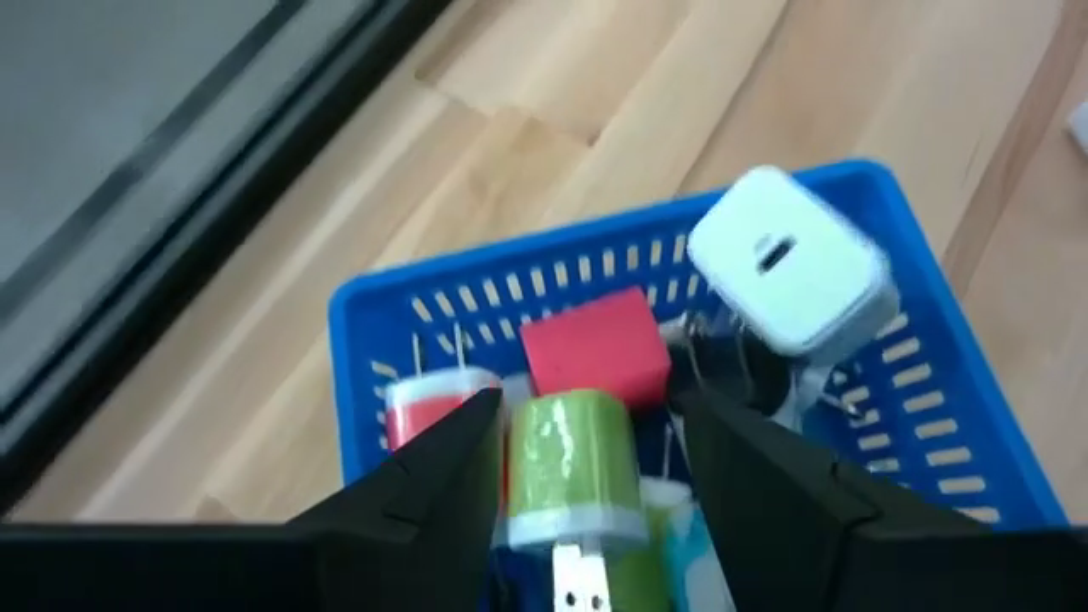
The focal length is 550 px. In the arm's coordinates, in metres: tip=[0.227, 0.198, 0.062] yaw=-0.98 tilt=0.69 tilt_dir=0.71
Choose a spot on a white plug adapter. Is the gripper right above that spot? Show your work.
White plug adapter: pixel (791, 264)
Going straight down, the gripper lands at: (601, 417)
Gap right in the image: about 0.040 m
Gap up in the image: about 0.029 m
Image right, in the arm's axes = (cos(yaw), sin(yaw)) = (cos(-0.98), sin(-0.98)) = (0.557, -0.830)
Image up, in the arm's axes = (-sin(yaw), cos(yaw)) = (0.830, 0.557)
Move = gap right * image right + gap up * image up = 0.040 * (0.557, -0.830) + 0.029 * (0.830, 0.557) = (0.046, -0.017) m
Target = tip + move = (0.227, 0.198) + (0.046, -0.017) = (0.273, 0.181) m
Distance to move = sqrt(0.046^2 + (-0.017)^2) = 0.049 m
Lined up (within 0.02 m)? 0.049 >= 0.02, so no
